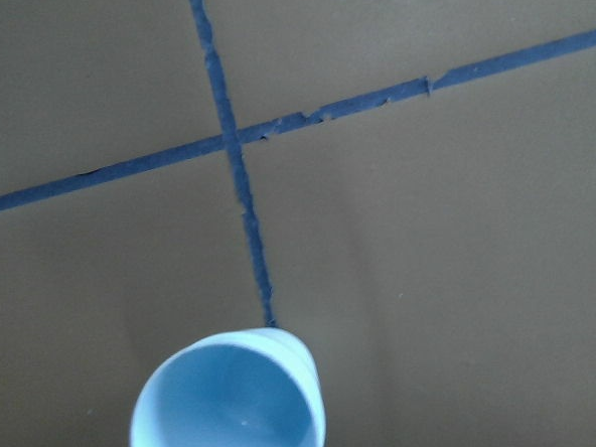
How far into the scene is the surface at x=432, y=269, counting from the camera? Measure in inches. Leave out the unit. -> 10.9
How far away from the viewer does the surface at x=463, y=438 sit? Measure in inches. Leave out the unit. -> 10.6
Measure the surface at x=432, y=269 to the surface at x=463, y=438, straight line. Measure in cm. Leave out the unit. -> 9.9
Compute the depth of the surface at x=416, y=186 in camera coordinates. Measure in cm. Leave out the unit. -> 28.1
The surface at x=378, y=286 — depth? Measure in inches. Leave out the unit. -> 11.0
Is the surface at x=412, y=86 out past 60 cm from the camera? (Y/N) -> N
